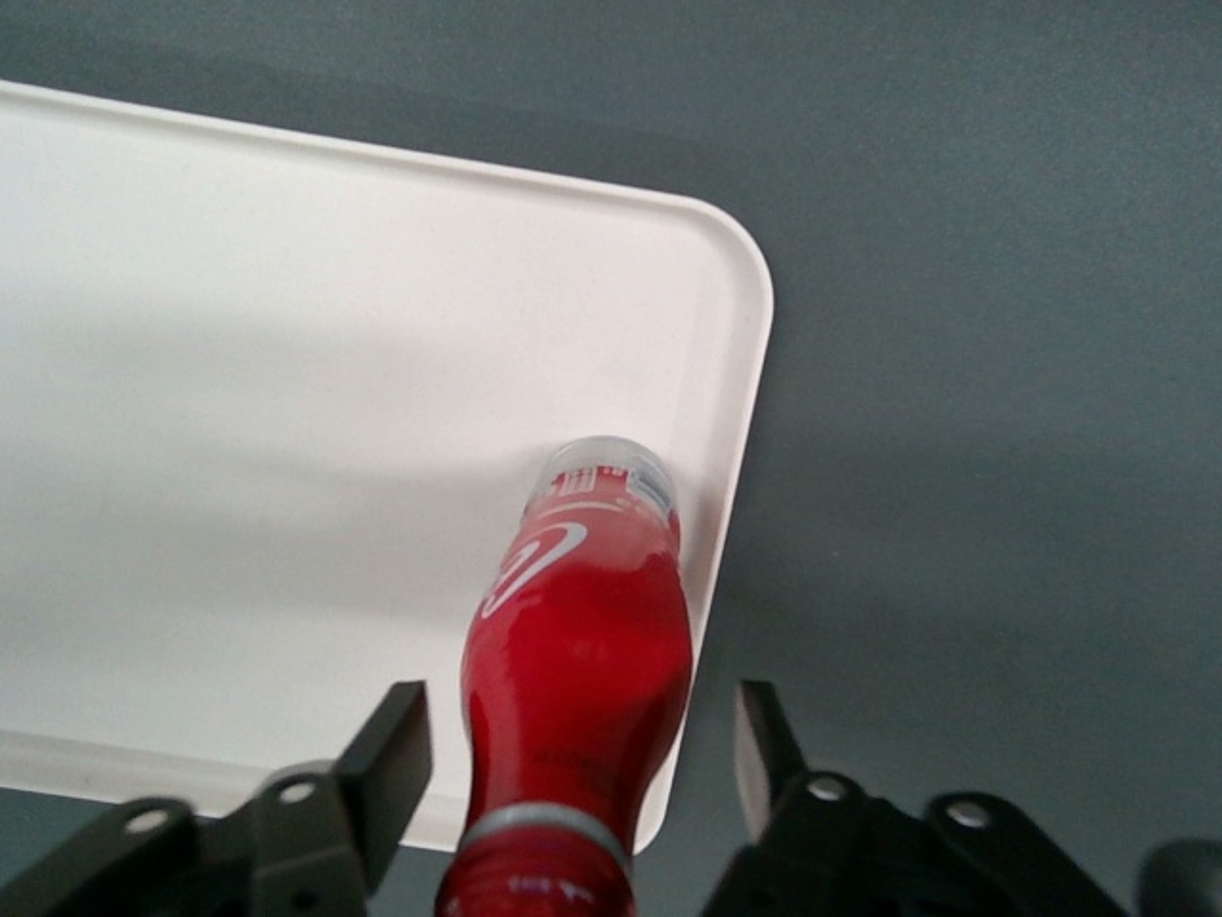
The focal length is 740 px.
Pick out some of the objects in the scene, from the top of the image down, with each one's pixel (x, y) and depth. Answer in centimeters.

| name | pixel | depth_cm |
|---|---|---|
| white tray | [279, 409] | 26.1 |
| red bottle | [577, 665] | 13.0 |

